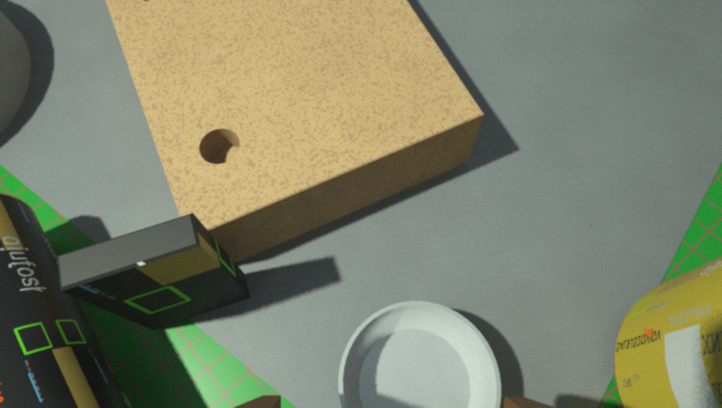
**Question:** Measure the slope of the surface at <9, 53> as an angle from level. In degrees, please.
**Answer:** 90 deg

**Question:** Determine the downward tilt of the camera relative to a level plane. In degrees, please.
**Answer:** 66 deg

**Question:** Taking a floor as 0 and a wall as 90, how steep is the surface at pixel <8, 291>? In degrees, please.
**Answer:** 46 deg

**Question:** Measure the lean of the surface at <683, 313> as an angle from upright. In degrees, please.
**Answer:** 0 deg

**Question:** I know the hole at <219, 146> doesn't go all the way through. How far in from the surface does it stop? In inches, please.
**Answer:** 0.5in

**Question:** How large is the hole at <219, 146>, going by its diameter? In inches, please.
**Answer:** 0.6in

